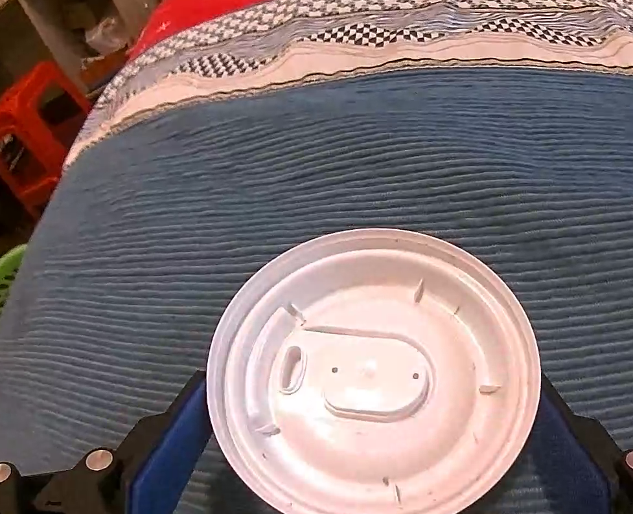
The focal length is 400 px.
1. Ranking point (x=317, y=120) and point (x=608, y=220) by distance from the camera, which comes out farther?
point (x=317, y=120)
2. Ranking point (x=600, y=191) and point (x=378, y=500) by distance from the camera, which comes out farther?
point (x=600, y=191)
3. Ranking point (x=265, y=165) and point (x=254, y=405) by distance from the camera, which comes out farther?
point (x=265, y=165)
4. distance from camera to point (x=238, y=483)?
11.5 cm
